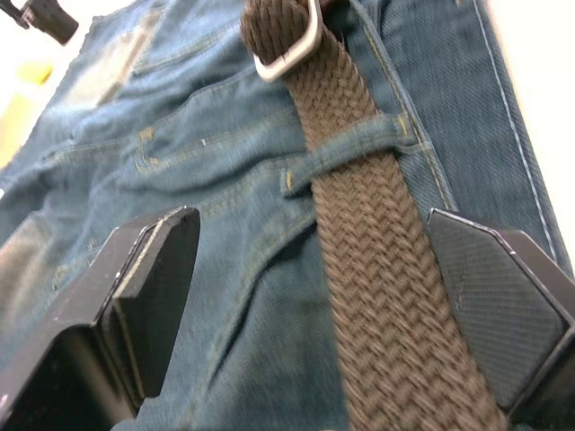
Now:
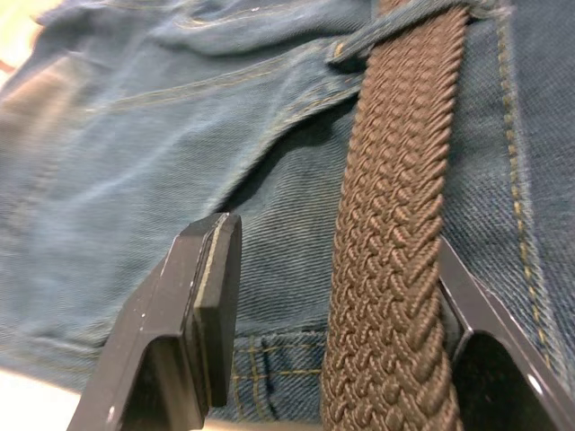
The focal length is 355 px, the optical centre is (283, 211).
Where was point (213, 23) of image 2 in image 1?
[169, 160]
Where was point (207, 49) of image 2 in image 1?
[168, 188]
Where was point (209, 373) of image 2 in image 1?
on the gripper
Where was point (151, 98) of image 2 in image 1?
hidden
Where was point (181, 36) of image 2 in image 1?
[142, 179]
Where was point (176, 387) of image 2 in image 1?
on the gripper
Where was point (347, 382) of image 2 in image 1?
out of view
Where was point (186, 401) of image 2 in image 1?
on the gripper
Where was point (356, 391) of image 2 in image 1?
out of view
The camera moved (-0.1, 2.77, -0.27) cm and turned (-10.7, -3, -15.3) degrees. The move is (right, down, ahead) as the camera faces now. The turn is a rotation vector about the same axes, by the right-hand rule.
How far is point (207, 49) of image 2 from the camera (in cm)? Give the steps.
Match in image 1: (168, 188)
Lens distortion: small
Corrected for the turn = (168, 188) rotated by (10.7, 3, 15.3) degrees = (203, 93)
Disparity in y = 93 - 49 = 44 px
Pixels from centre = 93 - 211 = -118 px
Depth = (focal length · move down - pixels from centre · move ahead) / disparity = (355 · 2.77 - (-118) · (-0.27)) / 44 = (983.35 - 31.86) / 44 = 951.49 / 44 = 21.6 cm
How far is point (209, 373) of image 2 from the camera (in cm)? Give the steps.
Match in image 1: it moves with the camera, so can't triangulate
Depth by eye ≈ 6.5 cm
